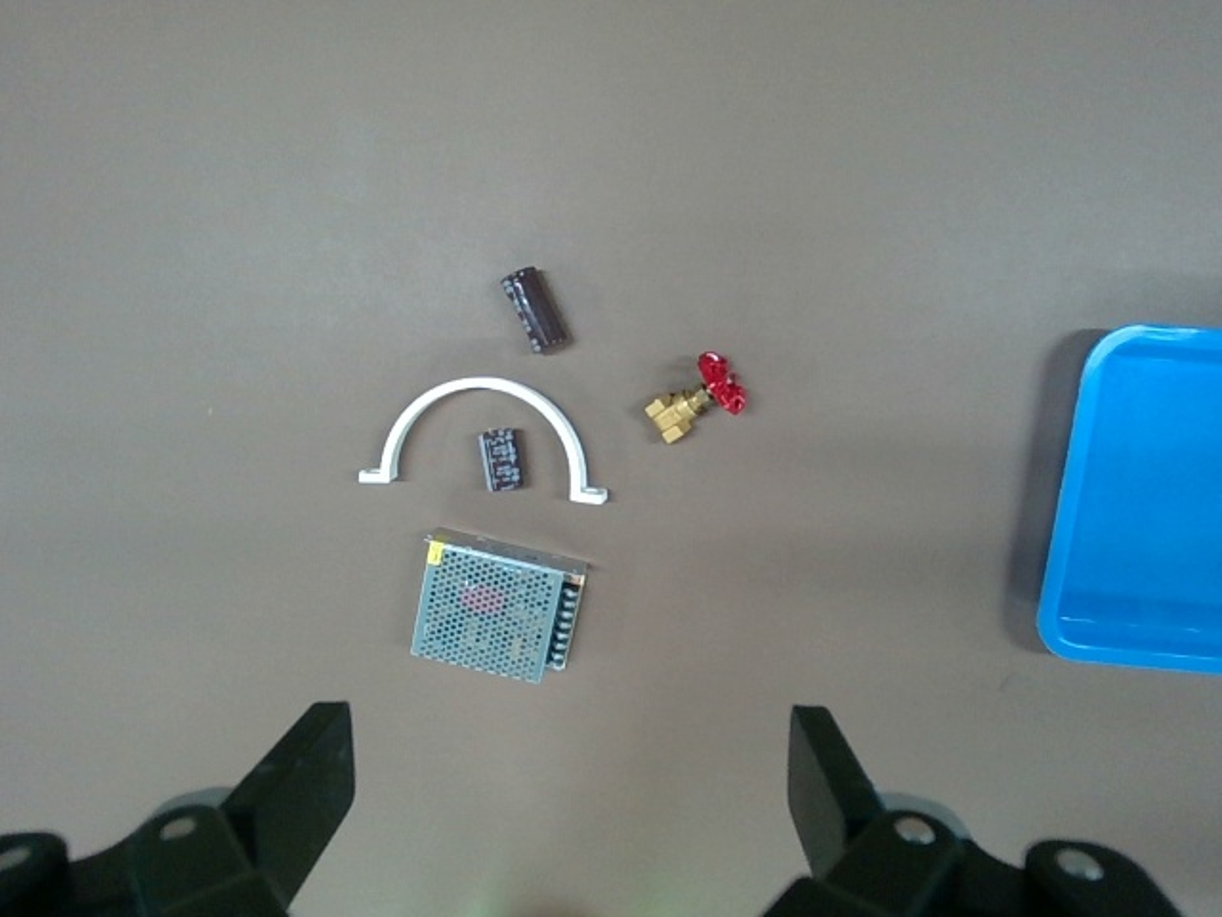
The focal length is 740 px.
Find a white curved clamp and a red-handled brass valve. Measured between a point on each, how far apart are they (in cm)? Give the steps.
White curved clamp: at (375, 476), depth ≈ 59.1 cm
Red-handled brass valve: at (673, 411), depth ≈ 57.0 cm
Gap across the image ≈ 24.1 cm
Depth gap = 59.1 - 57.0 = 2.1 cm
Total distance = √(gap across the image² + depth gap²) = √(24.1² + 2.1²) = 24.2 cm
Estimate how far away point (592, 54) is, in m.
0.55
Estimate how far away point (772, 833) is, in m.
0.65
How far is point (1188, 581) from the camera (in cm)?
59.5
